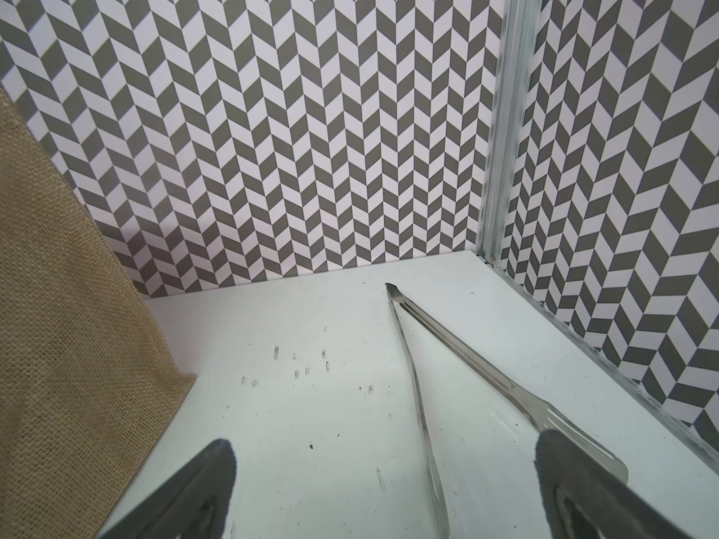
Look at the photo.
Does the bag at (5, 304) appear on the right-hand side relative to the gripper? no
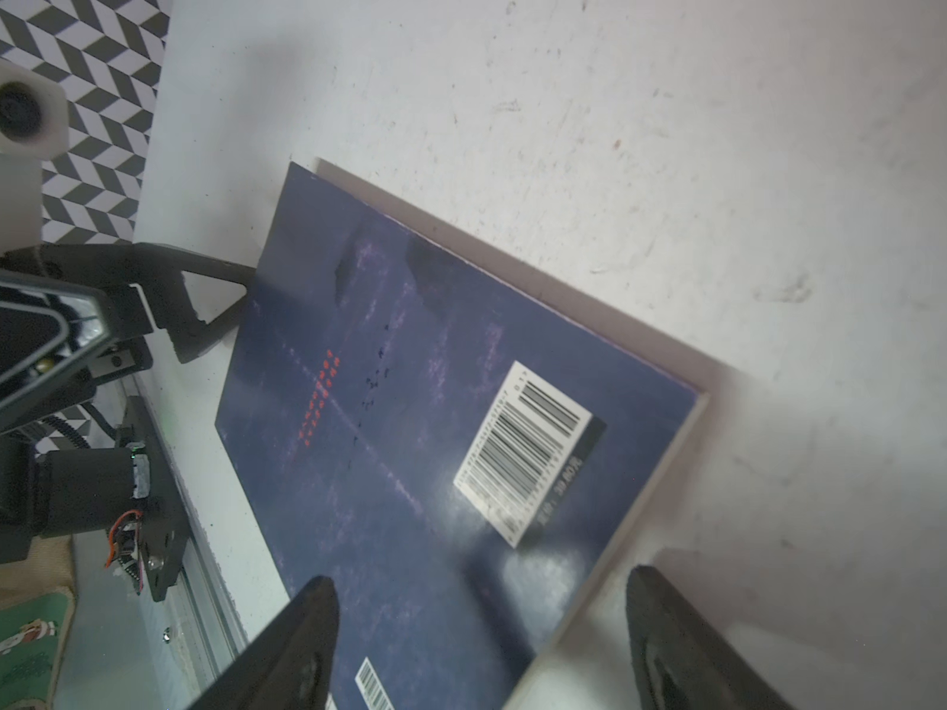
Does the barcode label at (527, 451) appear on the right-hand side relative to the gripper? yes
